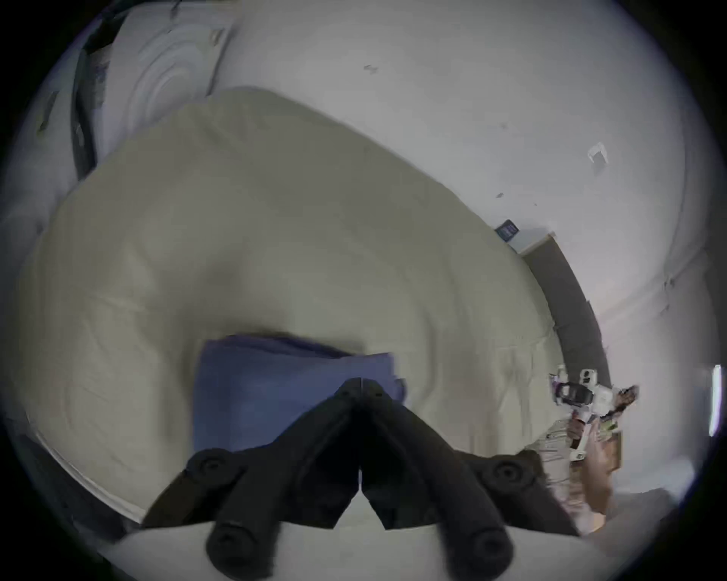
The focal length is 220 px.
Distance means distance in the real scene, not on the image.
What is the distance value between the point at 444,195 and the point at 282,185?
929 millimetres

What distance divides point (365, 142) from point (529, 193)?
1.055 metres

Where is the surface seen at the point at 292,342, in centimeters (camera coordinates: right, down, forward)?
(-8.4, 6.1, 24.1)

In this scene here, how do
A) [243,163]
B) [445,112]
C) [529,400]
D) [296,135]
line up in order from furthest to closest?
[445,112], [529,400], [296,135], [243,163]

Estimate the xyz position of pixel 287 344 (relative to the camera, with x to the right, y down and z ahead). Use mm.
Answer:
(-89, 62, 237)

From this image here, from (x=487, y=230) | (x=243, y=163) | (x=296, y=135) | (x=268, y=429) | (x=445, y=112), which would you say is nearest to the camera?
(x=268, y=429)

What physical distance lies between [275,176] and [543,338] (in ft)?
4.626

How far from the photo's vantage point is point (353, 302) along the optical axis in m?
0.327

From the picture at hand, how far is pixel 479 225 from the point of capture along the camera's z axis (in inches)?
44.64

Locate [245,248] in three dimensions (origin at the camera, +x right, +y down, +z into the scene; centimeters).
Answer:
(-16.3, -5.9, 26.4)

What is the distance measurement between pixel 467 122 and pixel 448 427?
116.5 cm

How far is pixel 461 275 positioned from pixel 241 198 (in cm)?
59.0

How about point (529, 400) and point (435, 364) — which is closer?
point (435, 364)

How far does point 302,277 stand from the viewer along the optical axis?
0.970 ft

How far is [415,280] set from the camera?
1.461 ft

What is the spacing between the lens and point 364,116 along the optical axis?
2.452 ft

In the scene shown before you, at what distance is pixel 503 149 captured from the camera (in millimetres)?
808

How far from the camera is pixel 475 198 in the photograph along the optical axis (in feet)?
3.586

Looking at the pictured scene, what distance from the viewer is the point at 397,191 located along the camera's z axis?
2.111 ft

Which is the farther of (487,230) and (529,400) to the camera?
(487,230)

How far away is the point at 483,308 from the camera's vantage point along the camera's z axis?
23.41 inches

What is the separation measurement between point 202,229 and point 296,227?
0.150 meters
